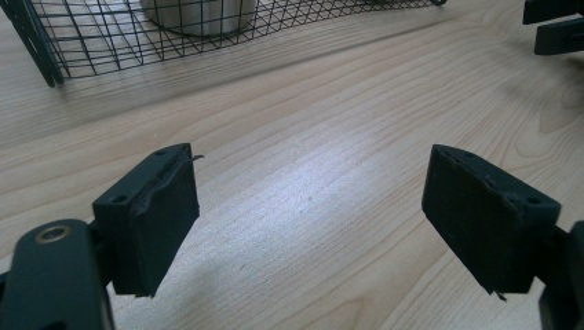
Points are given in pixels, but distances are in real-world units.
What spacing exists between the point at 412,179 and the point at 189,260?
0.136 metres

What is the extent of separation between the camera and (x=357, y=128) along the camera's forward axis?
0.658 ft

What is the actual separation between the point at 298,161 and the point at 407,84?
12.5 centimetres

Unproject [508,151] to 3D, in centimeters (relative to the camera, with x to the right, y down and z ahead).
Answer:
(15.9, -1.0, 21.7)

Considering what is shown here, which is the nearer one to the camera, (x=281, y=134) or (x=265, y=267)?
(x=265, y=267)

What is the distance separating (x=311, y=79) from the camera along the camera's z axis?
219 millimetres

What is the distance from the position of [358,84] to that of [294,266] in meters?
0.147

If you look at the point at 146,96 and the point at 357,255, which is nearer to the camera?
the point at 357,255

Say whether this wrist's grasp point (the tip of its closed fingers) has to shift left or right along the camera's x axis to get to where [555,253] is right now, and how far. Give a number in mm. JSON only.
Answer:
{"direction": "right", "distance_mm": 53}

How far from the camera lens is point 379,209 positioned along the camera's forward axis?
0.169 meters

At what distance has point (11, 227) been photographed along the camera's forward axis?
0.128 meters

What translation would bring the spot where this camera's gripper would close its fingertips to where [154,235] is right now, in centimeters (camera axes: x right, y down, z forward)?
(-3.9, 2.3, -3.3)

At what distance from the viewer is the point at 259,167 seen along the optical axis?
16.9 centimetres

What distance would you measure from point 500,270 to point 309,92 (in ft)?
0.535

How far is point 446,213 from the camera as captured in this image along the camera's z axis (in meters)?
0.093

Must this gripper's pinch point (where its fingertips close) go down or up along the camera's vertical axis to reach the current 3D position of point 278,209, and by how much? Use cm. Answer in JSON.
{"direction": "down", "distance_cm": 2.8}

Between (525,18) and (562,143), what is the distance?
152 millimetres

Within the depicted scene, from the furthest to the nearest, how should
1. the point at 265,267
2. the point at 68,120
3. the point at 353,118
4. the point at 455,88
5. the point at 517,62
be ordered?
1. the point at 517,62
2. the point at 455,88
3. the point at 353,118
4. the point at 68,120
5. the point at 265,267

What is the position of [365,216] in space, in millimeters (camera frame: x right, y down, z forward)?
(40, 28, 164)

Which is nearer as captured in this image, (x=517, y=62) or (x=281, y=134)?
(x=281, y=134)

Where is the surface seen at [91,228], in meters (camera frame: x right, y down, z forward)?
(-0.047, 0.015, 0.070)

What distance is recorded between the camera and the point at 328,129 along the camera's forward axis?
0.638ft

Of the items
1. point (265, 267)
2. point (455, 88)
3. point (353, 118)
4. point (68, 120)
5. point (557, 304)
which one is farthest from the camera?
point (455, 88)

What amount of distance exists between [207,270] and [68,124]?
0.111 metres

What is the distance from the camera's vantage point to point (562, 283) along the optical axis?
6.2 cm

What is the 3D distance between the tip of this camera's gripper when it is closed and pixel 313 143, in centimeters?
7.9

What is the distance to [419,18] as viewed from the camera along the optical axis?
0.305 m
